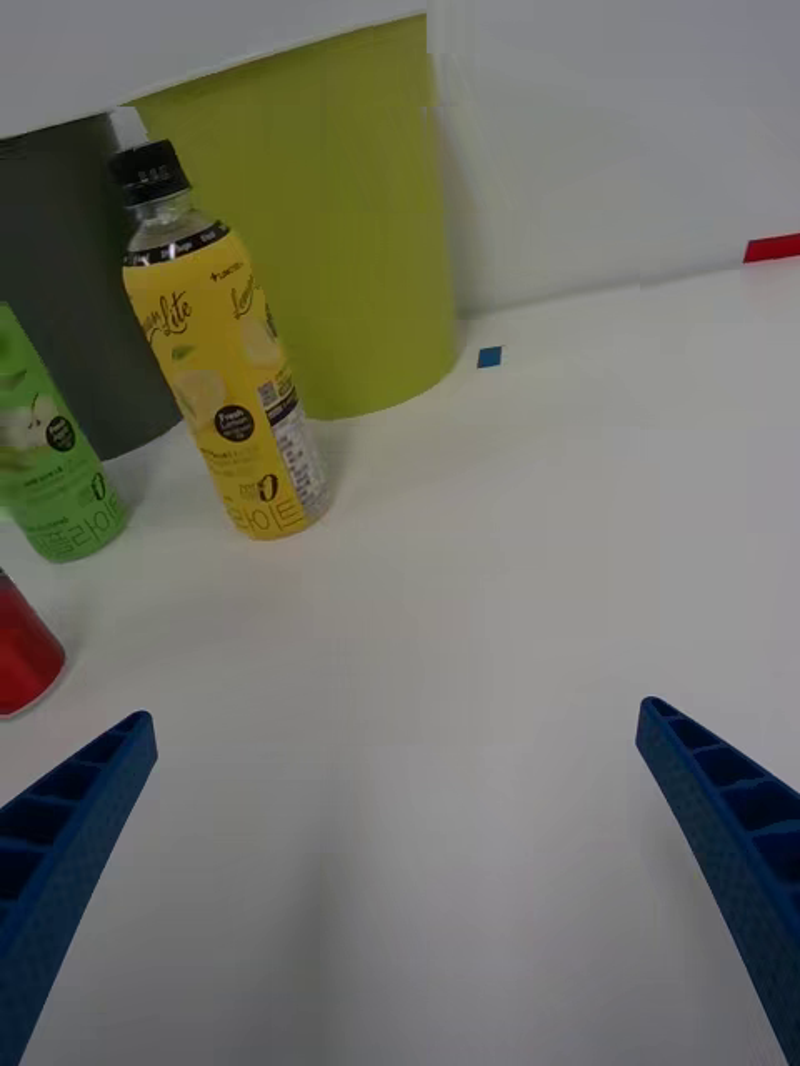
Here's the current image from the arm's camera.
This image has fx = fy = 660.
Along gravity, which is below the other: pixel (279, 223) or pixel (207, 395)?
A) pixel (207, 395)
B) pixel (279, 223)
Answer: A)
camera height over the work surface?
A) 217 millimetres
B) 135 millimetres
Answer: A)
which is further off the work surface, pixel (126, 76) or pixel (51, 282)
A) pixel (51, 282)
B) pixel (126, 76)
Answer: B)
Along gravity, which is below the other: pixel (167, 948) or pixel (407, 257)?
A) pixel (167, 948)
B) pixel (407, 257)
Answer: A)
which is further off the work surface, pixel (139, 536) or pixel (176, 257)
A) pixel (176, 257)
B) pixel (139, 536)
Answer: A)
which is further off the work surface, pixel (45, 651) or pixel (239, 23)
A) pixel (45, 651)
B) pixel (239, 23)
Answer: B)
